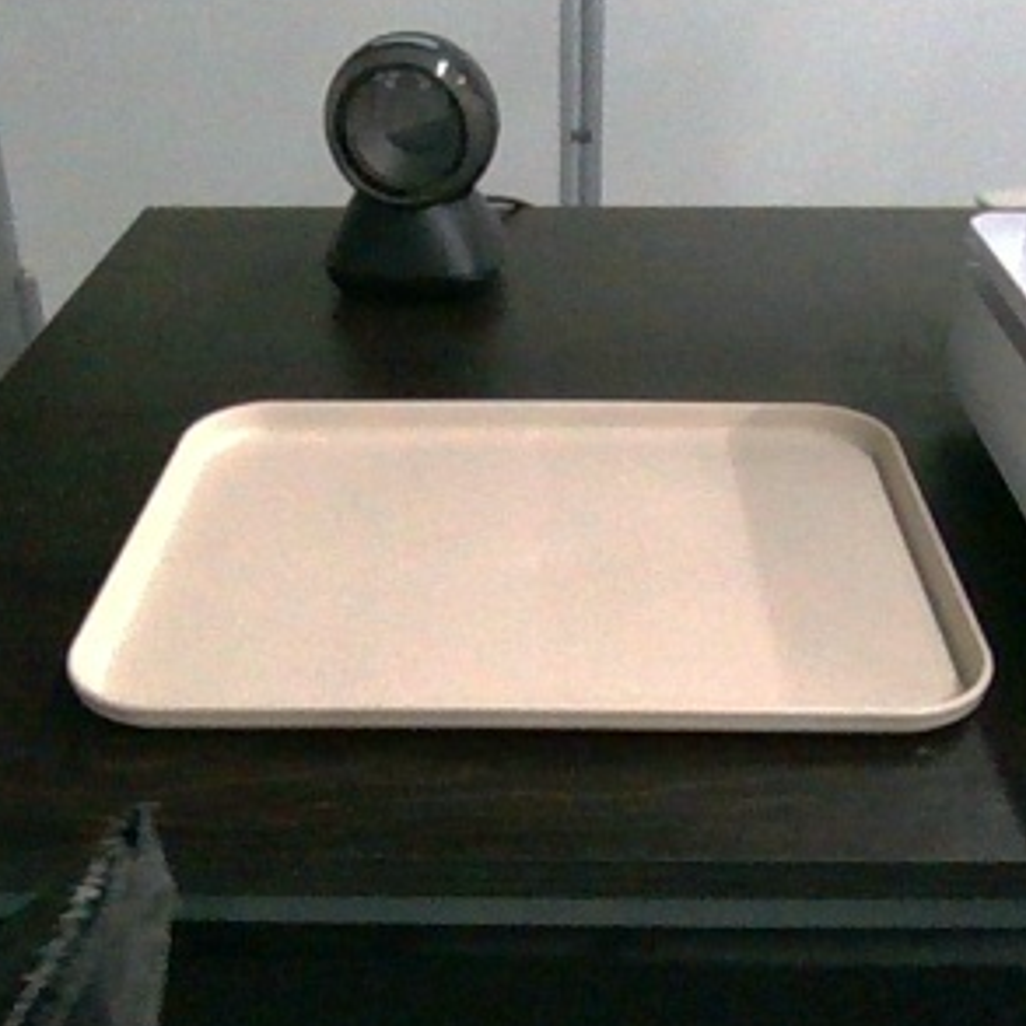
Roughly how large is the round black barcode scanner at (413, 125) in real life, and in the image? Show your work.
Physical size ≈ 13.5 cm
Opposite edges: (413, 33), (413, 295)
Apparent size = 295 − 33 = 262 px
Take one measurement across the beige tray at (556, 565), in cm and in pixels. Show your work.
Physical size ≈ 30.2 cm
Opposite edges: (117, 563), (951, 568)
Apparent size = √((951 − 117)² + (568 − 563)²) = 834 px
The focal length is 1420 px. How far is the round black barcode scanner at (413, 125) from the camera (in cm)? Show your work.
Distance from the camera = focal length × physical size / apparent size = 1420 × 13.5 / 262 = 73.2 cm
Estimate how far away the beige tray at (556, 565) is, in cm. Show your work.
Distance from the camera = focal length × physical size / apparent size = 1420 × 30.2 / 834 = 51.4 cm
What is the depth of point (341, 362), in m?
0.695
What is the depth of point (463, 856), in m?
0.402
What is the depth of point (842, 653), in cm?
48.1
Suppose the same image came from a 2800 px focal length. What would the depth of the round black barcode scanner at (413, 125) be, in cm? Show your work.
Distance from the camera = focal length × physical size / apparent size = 2800 × 13.5 / 262 = 144.3 cm
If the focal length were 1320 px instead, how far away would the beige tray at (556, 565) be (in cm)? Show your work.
Distance from the camera = focal length × physical size / apparent size = 1320 × 30.2 / 834 = 47.8 cm
